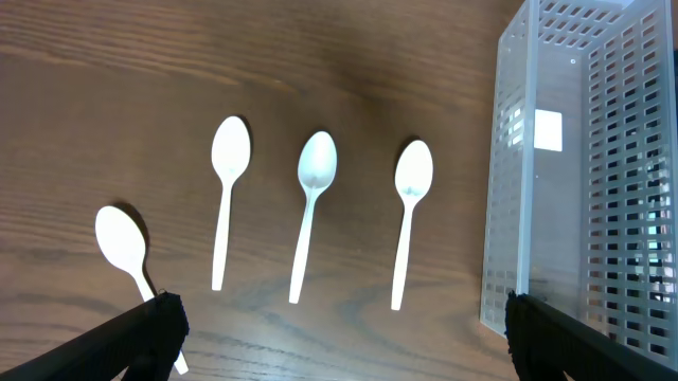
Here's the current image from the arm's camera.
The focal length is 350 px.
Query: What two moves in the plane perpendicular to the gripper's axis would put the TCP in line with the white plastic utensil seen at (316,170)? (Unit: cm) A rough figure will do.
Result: 2 centimeters left / 6 centimeters down
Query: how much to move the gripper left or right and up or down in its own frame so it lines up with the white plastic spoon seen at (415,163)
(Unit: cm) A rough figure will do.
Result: 7 centimeters right / 6 centimeters down
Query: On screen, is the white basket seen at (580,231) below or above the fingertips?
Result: Above
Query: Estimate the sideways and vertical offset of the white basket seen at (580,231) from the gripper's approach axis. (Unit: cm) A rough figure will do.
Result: 25 centimeters right / 12 centimeters down
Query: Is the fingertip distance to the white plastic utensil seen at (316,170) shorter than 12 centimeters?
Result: No
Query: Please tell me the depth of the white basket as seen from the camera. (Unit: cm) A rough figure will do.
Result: 36 centimeters
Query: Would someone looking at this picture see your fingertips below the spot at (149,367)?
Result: No
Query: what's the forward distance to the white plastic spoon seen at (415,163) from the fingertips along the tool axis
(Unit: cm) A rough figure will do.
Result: 25 centimeters
